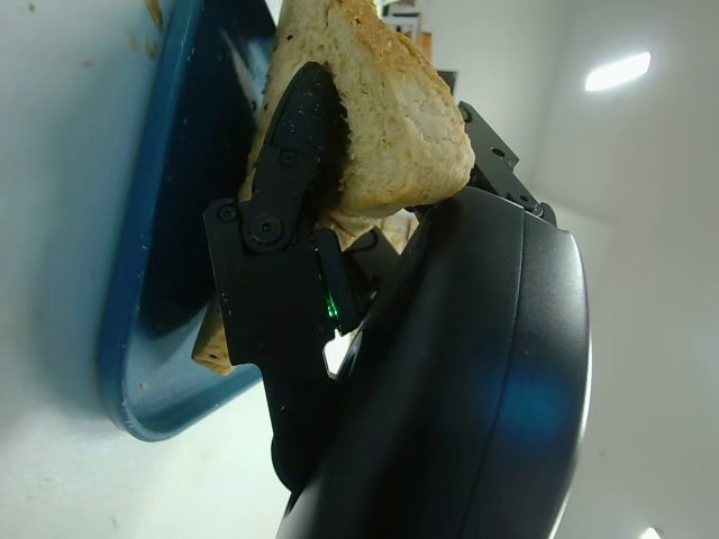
Guess how far the spot at <404, 380> is from the lens.
Answer:
2.3 inches
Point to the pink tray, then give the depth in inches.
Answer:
not in view
Give the depth of the tray near <156, 203> relative to the camera.
Answer:
4.0 inches
